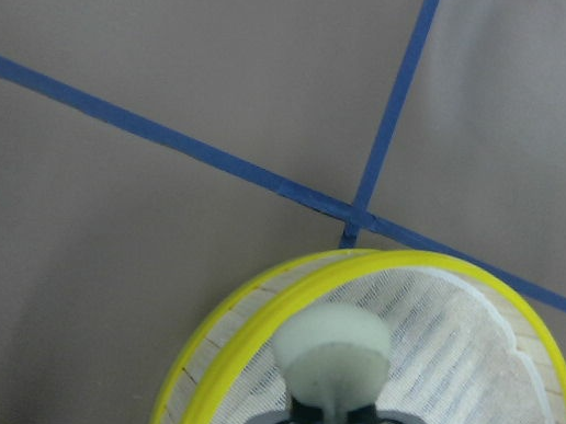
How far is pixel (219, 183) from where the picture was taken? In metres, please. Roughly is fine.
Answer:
The camera sees pixel (219, 183) at a depth of 0.27 m.
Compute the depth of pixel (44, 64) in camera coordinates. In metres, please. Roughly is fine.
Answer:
Pixel (44, 64) has a depth from the camera of 0.24 m.
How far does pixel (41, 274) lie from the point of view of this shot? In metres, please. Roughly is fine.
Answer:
The depth of pixel (41, 274) is 0.23 m.
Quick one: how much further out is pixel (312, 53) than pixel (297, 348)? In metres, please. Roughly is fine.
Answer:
Measured from the camera, pixel (312, 53) sits behind pixel (297, 348) by 0.14 m.
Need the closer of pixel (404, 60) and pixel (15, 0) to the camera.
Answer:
Of pixel (15, 0) and pixel (404, 60), the one nearer the lens is pixel (15, 0).
